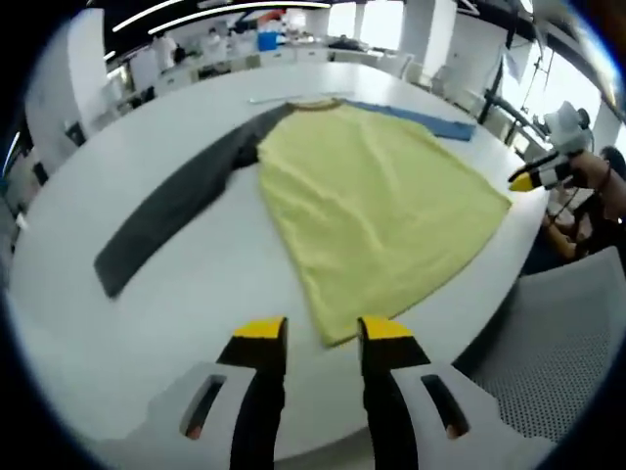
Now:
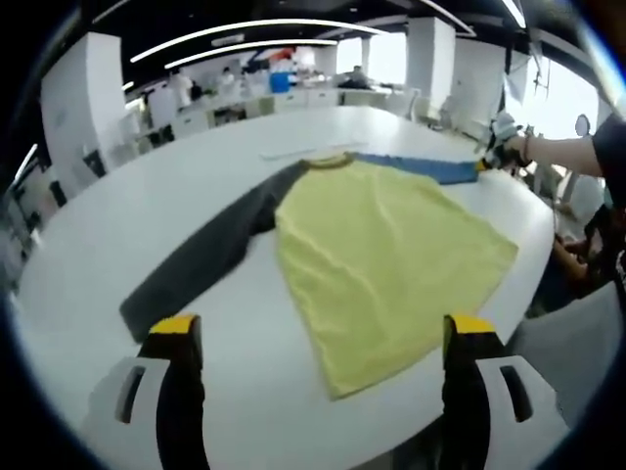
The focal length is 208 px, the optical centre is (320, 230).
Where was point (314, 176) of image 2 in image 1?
[300, 116]
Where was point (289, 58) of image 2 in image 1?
[278, 19]
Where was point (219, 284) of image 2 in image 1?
[196, 220]
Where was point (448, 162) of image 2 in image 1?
[440, 119]
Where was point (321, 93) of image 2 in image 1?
[310, 51]
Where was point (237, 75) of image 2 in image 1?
[223, 36]
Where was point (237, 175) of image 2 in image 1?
[220, 119]
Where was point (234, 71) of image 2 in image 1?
[220, 33]
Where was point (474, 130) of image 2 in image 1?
[467, 100]
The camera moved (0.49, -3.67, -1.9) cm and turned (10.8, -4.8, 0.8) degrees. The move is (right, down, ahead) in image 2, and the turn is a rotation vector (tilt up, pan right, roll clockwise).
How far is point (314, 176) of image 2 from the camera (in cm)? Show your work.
In image 1: (300, 116)
Lens distortion: too large to triangulate
Depth: about 40.6 cm
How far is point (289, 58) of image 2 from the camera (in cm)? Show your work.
In image 1: (278, 19)
Lens distortion: too large to triangulate
Depth: about 417.6 cm
